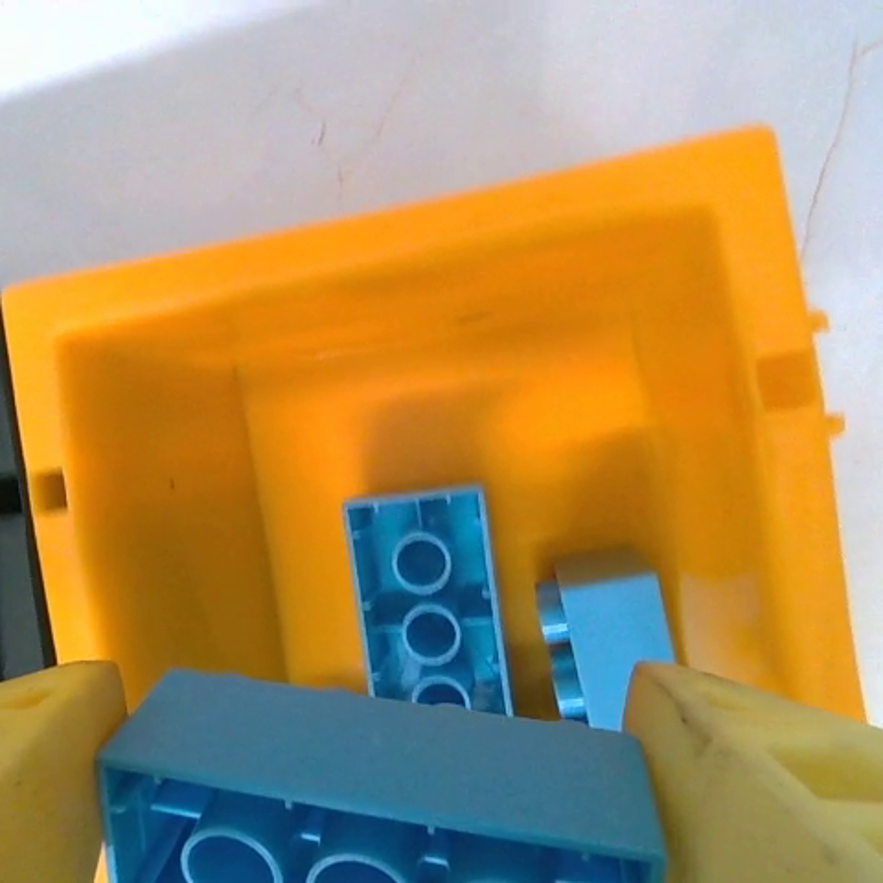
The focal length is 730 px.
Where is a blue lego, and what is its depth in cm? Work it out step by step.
Pixel: (378, 793)
Edge pixels: (102, 777), (648, 777)
Size in pixels = 648 - 102 = 546 px
Real size ≈ 6.2 cm
Distance from the camera = focal length * real size / size in pixels = 730 * 6.2 / 546 = 8.3 cm
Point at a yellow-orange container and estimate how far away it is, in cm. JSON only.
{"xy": [149, 424], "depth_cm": 14.1}
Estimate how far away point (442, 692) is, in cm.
15.9
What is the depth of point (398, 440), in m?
0.183
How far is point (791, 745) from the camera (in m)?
0.071
